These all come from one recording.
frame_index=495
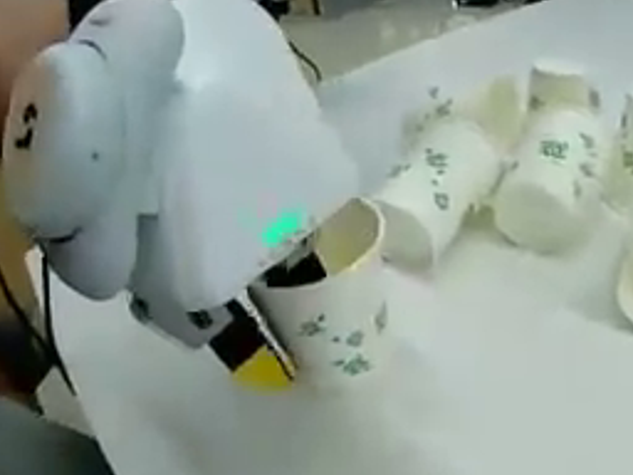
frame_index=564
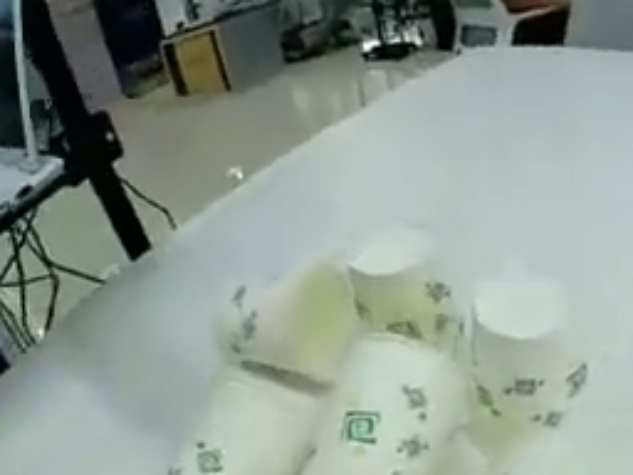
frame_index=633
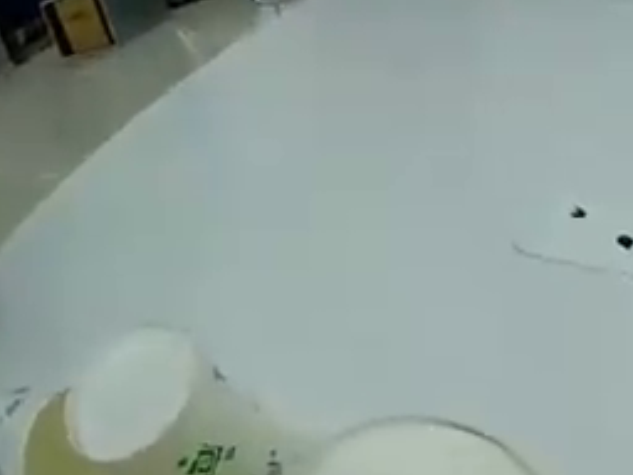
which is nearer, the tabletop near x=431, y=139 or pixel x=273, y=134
tabletop near x=431, y=139

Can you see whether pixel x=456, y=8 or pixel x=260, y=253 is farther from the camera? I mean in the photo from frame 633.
pixel x=456, y=8

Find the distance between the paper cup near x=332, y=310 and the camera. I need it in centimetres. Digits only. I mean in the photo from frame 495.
23.5

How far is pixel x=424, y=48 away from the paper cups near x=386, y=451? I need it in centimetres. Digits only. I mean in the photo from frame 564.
439.9

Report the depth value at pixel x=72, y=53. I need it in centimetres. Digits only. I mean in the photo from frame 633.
434.3

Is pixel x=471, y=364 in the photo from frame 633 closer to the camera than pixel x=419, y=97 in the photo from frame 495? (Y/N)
Y

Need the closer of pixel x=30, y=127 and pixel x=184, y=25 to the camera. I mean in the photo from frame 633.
pixel x=30, y=127

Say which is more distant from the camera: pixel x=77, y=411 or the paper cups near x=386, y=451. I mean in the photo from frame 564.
pixel x=77, y=411

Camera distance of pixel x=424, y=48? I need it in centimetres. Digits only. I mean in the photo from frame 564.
416.5

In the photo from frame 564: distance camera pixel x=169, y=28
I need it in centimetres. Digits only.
549.0

